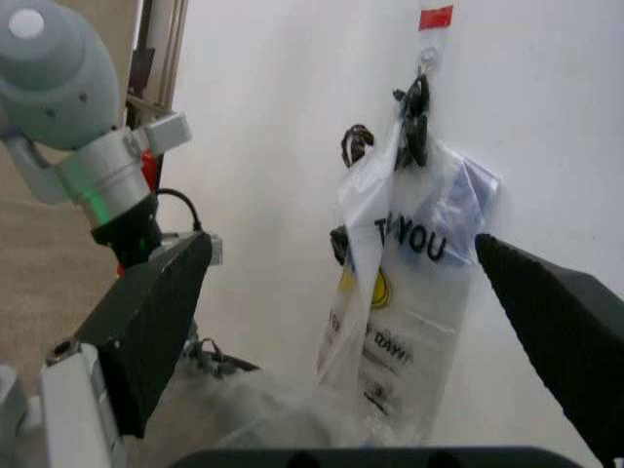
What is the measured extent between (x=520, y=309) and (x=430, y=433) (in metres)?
0.425

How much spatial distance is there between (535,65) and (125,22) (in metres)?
2.268

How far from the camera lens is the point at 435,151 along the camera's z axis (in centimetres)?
48.1

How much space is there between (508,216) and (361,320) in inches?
8.78

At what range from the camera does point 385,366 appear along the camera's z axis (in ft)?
1.682

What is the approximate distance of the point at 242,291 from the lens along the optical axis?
72.6cm

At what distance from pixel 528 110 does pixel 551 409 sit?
285 millimetres

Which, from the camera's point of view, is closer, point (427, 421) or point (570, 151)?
point (570, 151)

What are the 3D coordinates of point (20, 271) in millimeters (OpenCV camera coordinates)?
(-1000, 90, 1092)

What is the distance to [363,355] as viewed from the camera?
0.537 m

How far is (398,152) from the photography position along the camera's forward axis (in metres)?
0.491

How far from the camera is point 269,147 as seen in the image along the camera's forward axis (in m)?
0.703

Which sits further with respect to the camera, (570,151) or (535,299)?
(570,151)

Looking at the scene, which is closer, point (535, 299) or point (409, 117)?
point (535, 299)

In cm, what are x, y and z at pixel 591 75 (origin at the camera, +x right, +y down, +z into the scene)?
(34.1, -14.6, 38.1)

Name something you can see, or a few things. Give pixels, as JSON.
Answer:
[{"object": "bag", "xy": [253, 414]}]

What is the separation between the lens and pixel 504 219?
425 mm

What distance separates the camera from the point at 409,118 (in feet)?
1.574
